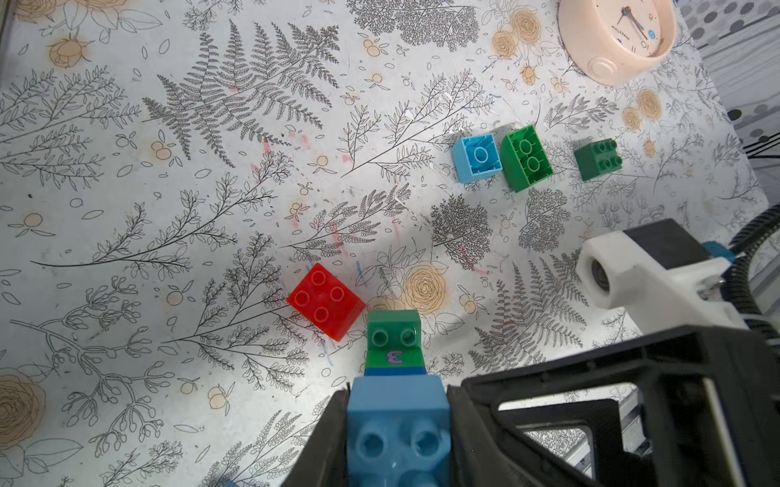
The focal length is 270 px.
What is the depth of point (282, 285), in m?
0.199
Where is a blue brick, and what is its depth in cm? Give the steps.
Pixel: (475, 153)
Edge pixels: (455, 163), (497, 152)
Apparent size = √((497 - 455)² + (163 - 152)²) = 43 px
True size ≈ 3.8 cm
Depth = focal length × true size / apparent size = 270 × 3.8 / 43 = 23.9 cm
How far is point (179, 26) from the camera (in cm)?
20.3
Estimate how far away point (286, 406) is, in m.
0.190
